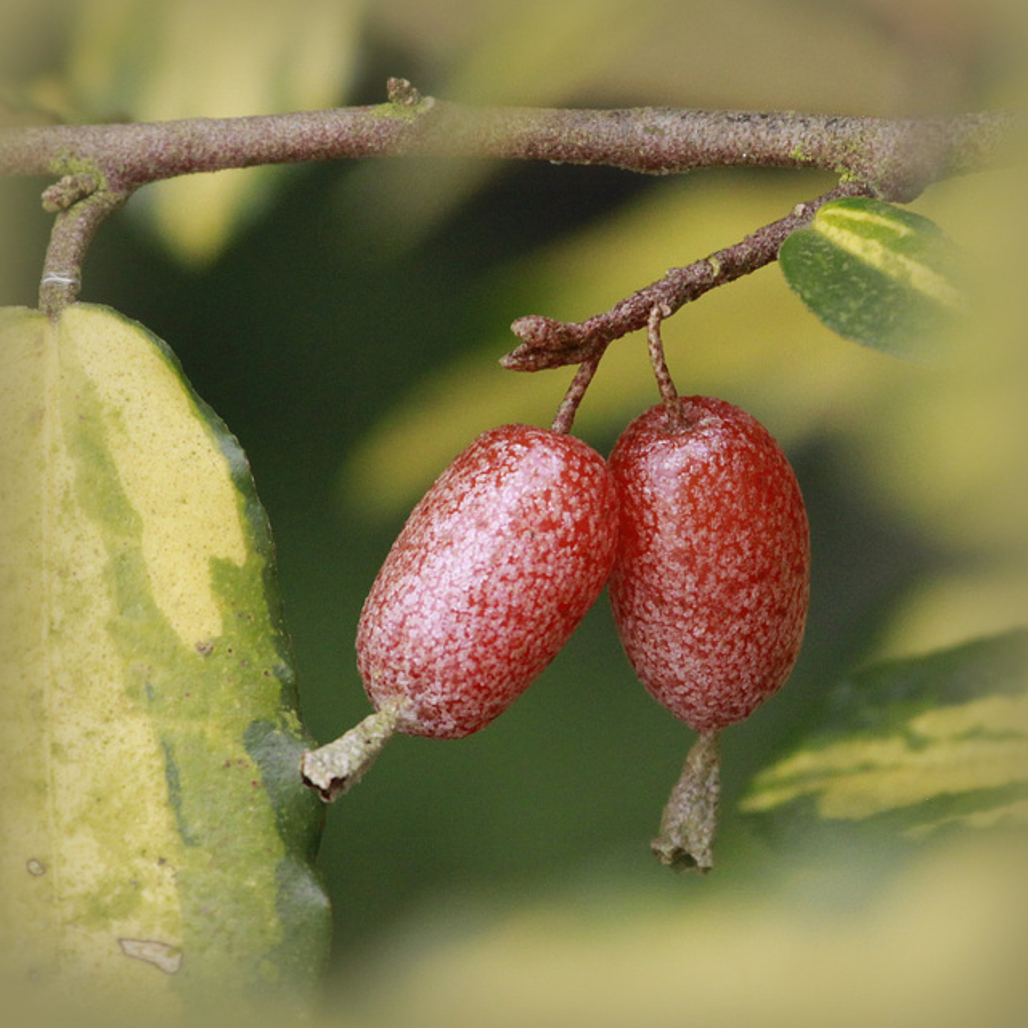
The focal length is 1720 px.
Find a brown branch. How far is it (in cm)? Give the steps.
Location: (660, 294)
Endpoints: (503, 365), (869, 188)
Apparent span = √((869 − 503)² + (365 − 188)²) = 407 px
Real span ≈ 2.0 cm
Depth = focal length × real span / apparent span = 1720 × 2.0 / 407 = 8.5 cm
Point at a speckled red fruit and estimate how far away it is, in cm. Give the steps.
Location: (707, 561)
Endpoints: (697, 397), (720, 728)
Apparent span = √((720 − 697)² + (728 − 397)²) = 332 px
Real span ≈ 1.6 cm
Depth = focal length × real span / apparent span = 1720 × 1.6 / 332 = 8.3 cm
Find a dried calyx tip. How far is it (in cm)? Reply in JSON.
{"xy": [693, 810], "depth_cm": 8.9}
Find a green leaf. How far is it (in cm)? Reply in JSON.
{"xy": [876, 275], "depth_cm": 7.7}
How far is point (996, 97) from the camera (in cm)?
9.8
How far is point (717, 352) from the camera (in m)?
0.111
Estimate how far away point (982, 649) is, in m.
0.100
